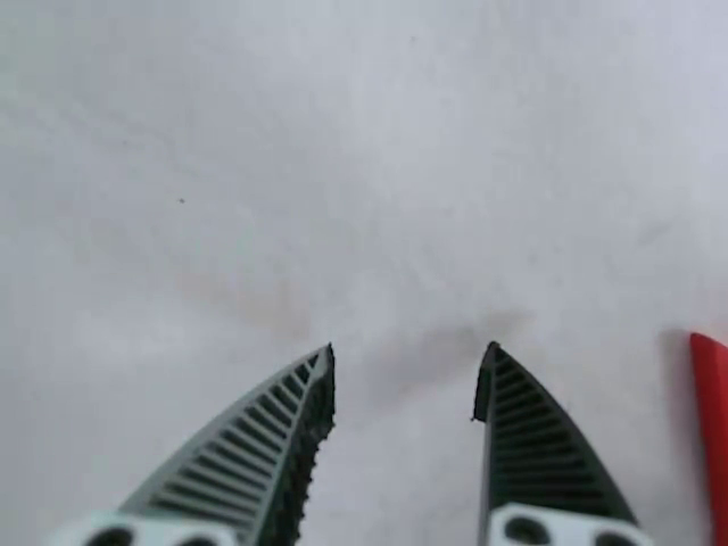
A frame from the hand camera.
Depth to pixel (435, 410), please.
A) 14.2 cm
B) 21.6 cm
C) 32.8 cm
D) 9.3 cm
A)
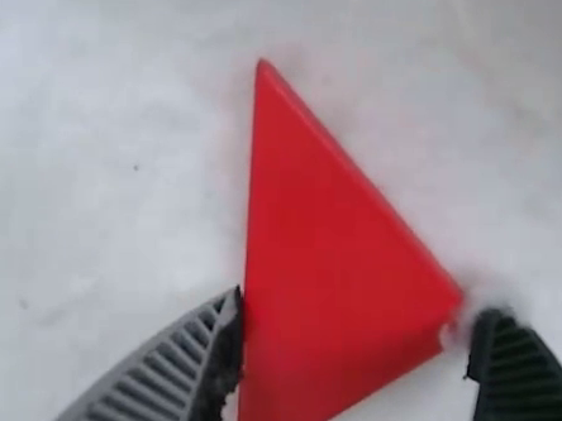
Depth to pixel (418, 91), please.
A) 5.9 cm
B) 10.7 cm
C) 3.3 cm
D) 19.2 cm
B)
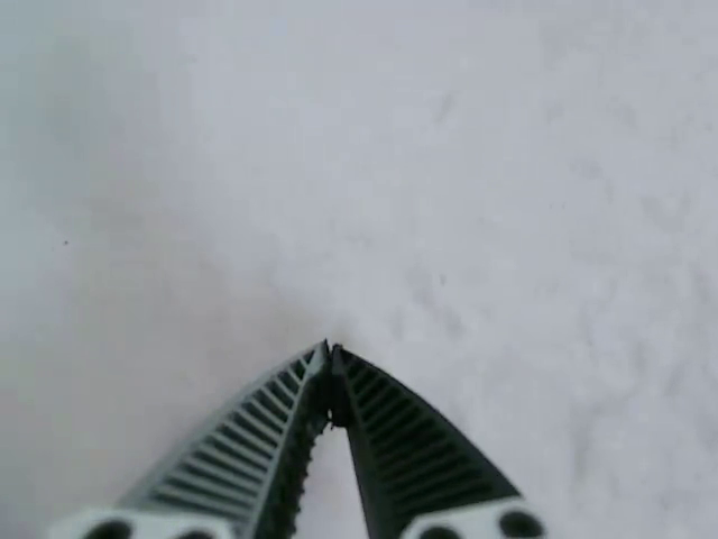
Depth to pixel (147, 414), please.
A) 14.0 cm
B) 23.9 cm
A)
